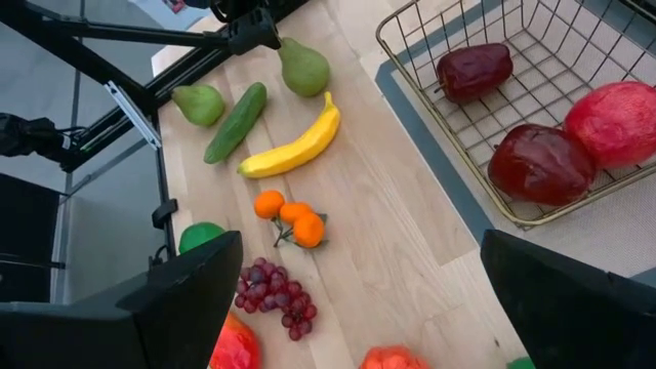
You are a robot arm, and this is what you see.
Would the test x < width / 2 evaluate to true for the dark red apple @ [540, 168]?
no
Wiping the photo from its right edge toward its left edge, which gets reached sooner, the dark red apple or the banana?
the dark red apple
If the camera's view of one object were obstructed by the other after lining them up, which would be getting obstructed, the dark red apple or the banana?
the banana
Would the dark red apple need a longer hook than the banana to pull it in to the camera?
no
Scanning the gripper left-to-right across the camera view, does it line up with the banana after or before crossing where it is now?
before
